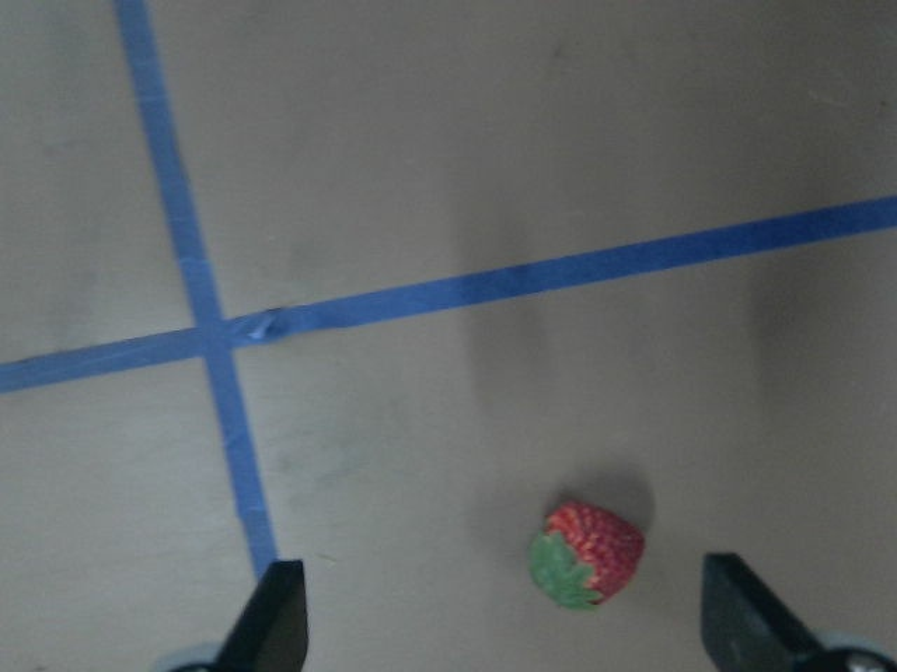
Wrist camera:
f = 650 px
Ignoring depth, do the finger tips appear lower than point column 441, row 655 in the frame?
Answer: No.
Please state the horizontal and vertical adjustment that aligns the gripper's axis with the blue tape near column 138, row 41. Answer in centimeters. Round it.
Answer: Shift 11 cm to the left and 14 cm up.
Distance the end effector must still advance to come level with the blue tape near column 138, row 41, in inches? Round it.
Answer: Still 2 in.
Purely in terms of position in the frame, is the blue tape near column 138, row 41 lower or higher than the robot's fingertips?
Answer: In the frame, the blue tape near column 138, row 41 appears higher than the robot's fingertips.
